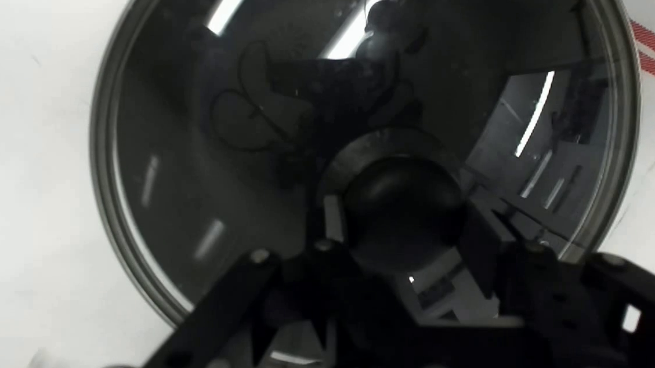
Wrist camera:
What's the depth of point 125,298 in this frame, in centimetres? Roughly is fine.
34 cm
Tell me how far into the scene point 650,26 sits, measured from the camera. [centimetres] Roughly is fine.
32 cm
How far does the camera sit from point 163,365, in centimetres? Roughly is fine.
8 cm
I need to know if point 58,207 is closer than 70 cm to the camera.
yes
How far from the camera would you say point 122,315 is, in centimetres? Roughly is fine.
34 cm
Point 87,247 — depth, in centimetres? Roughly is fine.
32 cm
